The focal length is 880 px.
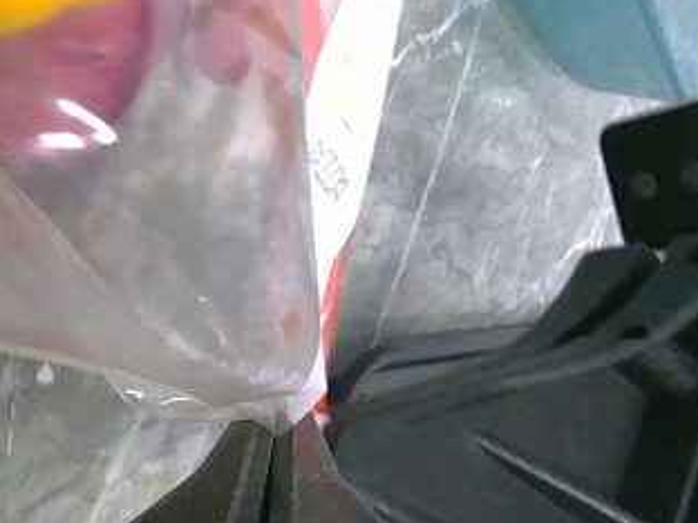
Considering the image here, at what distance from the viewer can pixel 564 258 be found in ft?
1.66

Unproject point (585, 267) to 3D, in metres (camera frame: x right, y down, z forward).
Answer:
(0.064, 0.002, 0.240)

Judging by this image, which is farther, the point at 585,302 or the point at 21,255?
the point at 585,302

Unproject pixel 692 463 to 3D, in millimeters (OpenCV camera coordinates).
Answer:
(73, 43, 187)

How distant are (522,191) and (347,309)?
0.524 ft

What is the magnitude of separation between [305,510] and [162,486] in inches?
6.66

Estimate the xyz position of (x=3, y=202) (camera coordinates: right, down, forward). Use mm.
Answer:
(-77, -13, 194)

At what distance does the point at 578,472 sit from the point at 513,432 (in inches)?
0.74

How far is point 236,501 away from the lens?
9.7 cm

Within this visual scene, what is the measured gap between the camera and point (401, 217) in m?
0.35

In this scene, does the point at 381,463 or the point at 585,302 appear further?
the point at 585,302

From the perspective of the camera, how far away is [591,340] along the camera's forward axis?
0.20 meters

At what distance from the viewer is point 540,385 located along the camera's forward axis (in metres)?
0.18

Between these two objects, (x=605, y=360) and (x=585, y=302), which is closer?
(x=605, y=360)

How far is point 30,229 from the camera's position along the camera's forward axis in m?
0.20

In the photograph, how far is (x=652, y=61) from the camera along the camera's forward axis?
1.176 feet

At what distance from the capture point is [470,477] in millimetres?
171

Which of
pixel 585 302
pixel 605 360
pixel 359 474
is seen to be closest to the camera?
pixel 359 474

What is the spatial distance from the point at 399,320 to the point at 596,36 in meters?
0.14

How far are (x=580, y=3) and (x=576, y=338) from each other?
189mm

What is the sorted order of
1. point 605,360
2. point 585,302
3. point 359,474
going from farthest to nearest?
point 585,302 > point 605,360 > point 359,474

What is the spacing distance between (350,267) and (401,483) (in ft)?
0.54

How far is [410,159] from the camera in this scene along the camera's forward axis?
35.1cm
